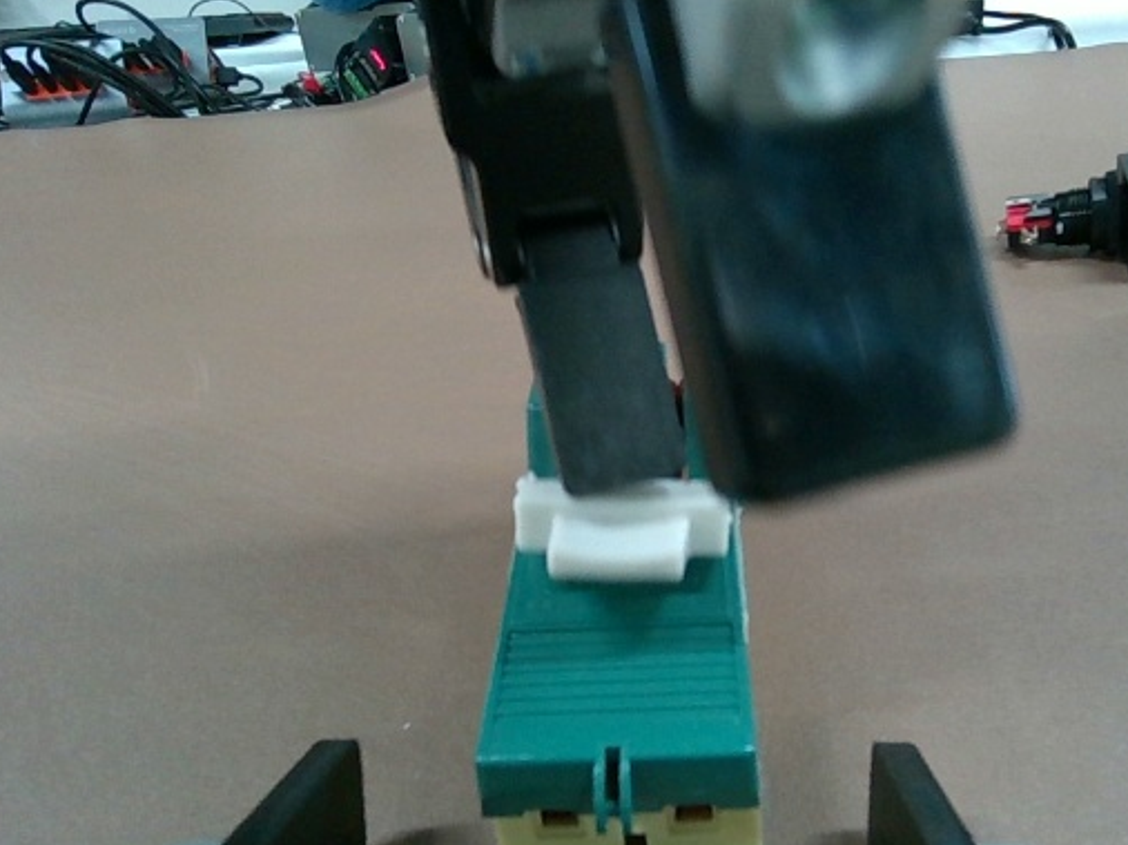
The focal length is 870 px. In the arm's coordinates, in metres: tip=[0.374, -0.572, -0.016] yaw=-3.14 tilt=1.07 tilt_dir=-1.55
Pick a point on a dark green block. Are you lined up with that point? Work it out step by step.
Dark green block: pixel (620, 681)
Where the gripper would land if lowered vertically: (614, 793)
Error right in the image ≈ 0.005 m
Error up in the image ≈ -0.005 m, ignoring height (the point only appears above the landing spot because of the viewpoint)
Image right, in the arm's axes = (cos(yaw), sin(yaw)) = (cos(-3.14), sin(-3.14)) = (-1.000, -0.002)
Image up, in the arm's axes = (-sin(yaw), cos(yaw)) = (0.002, -1.000)
Move = error right × image right + error up × image up = 0.005 × (-1.000, -0.002) + (-0.005) × (0.002, -1.000) = (-0.005, 0.005) m
New position = tip + move = (0.374, -0.572) + (-0.005, 0.005) = (0.369, -0.567) m
Distance to move = √((-0.005)² + 0.005²) = 0.007 m
Lined up (within 0.02 m)? 0.007 < 0.02, so yes
